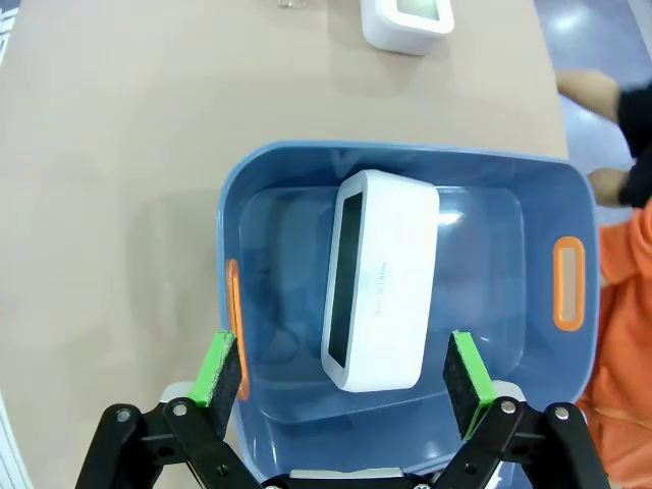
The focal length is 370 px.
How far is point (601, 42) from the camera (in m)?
1.635
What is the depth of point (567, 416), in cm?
8.4
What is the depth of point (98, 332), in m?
0.240
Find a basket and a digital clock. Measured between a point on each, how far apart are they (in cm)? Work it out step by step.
Basket: at (408, 158), depth ≈ 21.6 cm
Digital clock: at (378, 280), depth ≈ 20.4 cm
Gap in the image plane ≈ 7.5 cm
Depth gap = 21.6 − 20.4 = 1.2 cm
Distance = √(gap in the image plane² + depth gap²) = √(7.5² + 1.2²) = 7.6 cm
